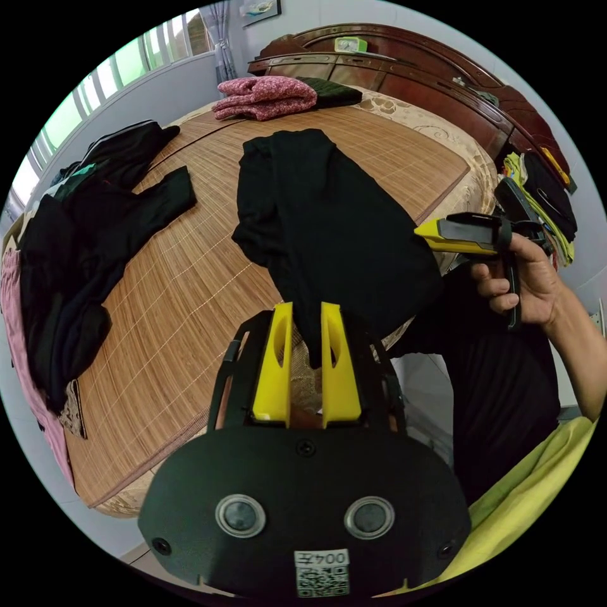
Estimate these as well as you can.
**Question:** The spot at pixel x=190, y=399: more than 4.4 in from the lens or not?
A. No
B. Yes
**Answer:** B

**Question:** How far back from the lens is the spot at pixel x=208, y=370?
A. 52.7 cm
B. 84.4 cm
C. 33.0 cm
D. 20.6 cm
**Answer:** D

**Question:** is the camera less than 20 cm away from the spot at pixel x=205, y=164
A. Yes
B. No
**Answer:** B

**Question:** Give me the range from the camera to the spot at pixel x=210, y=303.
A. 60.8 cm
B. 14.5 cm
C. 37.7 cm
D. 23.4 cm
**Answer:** D

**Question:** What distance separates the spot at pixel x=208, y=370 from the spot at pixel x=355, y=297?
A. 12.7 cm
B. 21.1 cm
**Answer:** B

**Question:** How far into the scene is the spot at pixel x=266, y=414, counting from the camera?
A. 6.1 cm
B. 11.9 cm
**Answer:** A

